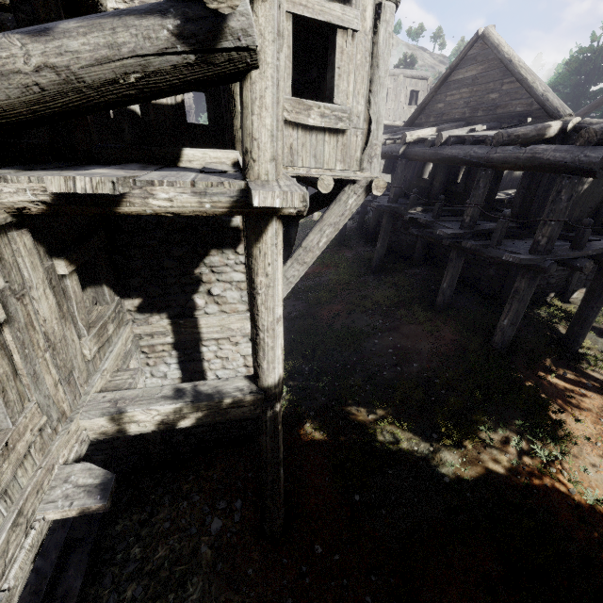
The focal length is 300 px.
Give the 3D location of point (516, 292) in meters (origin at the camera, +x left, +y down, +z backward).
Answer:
(-5.43, -0.23, -7.61)

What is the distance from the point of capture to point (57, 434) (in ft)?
10.9

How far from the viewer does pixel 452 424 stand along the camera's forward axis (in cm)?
683

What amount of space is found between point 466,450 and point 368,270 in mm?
9365

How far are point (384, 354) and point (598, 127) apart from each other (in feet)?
22.7

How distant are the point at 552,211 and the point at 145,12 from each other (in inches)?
327

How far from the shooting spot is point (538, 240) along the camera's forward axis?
712 centimetres

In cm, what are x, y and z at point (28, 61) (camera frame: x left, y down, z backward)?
(197, -174, -218)

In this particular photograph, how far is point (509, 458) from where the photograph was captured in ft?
20.0

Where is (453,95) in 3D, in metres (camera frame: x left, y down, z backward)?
(-6.37, -8.62, -12.62)

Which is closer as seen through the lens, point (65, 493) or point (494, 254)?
point (65, 493)

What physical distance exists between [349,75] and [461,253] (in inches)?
263

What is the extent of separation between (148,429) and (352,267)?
12.6m

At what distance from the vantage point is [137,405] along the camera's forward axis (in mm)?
3844

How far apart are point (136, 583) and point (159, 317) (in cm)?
481

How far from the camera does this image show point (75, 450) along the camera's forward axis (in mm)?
3467

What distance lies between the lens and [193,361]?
6.29 m

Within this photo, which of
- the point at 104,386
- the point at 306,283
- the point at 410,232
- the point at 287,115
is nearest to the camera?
the point at 104,386

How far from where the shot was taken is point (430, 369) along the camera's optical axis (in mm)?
8047

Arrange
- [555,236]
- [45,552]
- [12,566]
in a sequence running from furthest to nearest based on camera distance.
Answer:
[555,236] > [45,552] > [12,566]

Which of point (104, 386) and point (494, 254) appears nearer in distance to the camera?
point (104, 386)

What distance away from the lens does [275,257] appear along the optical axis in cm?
345

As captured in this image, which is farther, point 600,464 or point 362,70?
point 600,464
